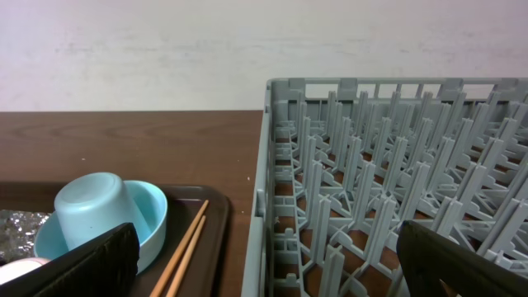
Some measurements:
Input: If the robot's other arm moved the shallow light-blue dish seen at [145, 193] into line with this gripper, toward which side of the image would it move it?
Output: Right
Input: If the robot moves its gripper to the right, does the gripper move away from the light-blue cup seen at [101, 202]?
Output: Yep
